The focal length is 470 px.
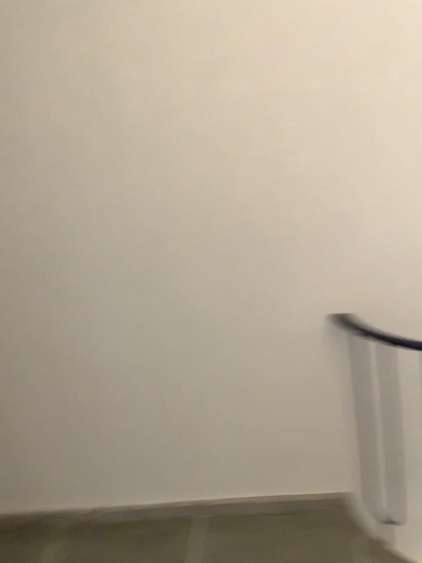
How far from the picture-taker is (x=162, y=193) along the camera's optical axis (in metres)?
1.87

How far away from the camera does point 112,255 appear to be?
1.96 meters

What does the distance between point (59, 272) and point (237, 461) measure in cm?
117

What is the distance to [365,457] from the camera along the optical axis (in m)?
2.08

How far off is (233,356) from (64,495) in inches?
43.8

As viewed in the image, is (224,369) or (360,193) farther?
(224,369)

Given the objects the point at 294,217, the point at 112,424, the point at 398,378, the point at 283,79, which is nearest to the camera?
the point at 283,79

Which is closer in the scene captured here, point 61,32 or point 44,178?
point 61,32

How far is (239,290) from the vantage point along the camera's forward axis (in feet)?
6.38

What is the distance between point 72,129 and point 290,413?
4.90 feet

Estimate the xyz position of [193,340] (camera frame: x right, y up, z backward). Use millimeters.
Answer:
(-71, -282, -2021)

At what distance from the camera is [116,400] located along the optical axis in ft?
6.99

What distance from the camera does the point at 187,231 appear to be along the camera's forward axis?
190 centimetres

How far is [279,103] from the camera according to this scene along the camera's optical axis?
175 cm

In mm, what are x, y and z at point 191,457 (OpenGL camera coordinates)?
(-87, -841, -2168)

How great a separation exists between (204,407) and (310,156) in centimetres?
116

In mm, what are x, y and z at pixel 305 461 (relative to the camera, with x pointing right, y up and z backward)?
(431, -841, -2117)

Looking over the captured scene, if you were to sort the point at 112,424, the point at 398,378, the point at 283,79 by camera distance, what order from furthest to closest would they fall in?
the point at 112,424 → the point at 398,378 → the point at 283,79

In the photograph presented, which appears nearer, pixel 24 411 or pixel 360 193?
pixel 360 193

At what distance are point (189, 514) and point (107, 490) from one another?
407 millimetres

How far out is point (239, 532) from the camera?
206 cm

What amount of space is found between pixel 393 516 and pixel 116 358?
4.71ft

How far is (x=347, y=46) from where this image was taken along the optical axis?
66.0 inches
